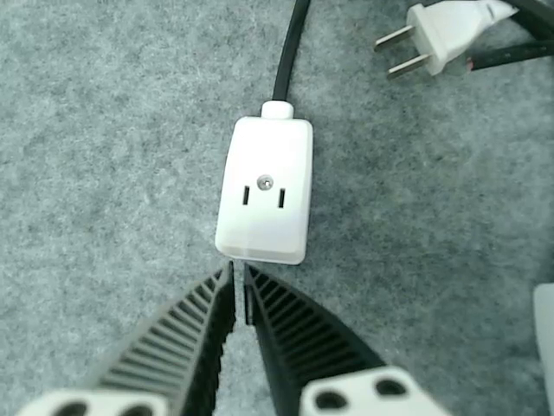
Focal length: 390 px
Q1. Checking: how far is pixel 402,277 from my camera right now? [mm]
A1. Roughly 143 millimeters.

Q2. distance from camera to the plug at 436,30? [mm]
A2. Roughly 135 millimeters.

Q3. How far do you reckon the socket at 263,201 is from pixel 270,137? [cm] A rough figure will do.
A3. Roughly 2 centimeters.

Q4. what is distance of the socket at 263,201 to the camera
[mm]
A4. Roughly 129 millimeters.

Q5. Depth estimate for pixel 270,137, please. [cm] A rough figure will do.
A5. Roughly 13 centimeters.

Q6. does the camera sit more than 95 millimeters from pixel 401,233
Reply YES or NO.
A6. YES.

